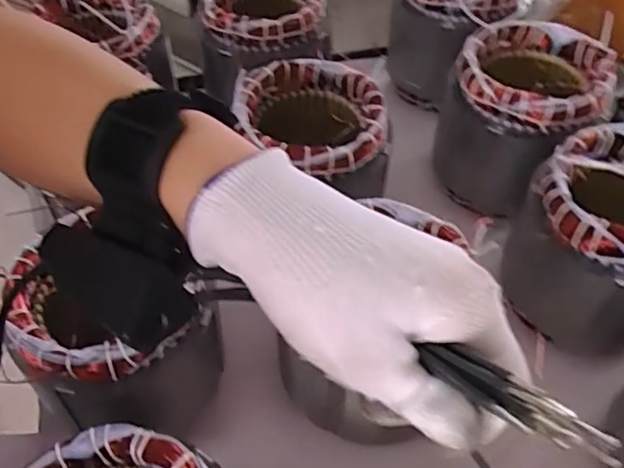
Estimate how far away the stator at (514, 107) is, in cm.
61.4
